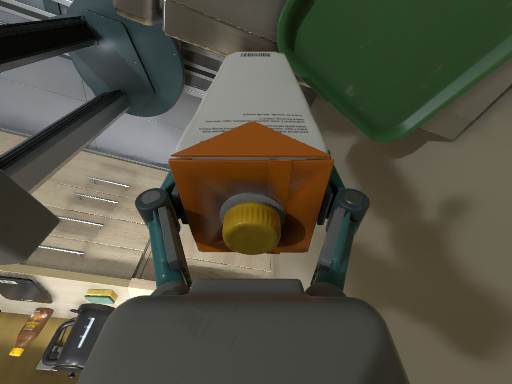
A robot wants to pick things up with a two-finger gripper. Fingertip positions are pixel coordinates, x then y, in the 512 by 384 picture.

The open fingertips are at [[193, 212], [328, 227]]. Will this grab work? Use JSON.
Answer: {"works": false, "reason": "blocked"}

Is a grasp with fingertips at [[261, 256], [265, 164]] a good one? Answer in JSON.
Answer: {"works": true}

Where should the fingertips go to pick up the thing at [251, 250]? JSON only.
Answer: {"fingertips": [[225, 165], [272, 255]]}

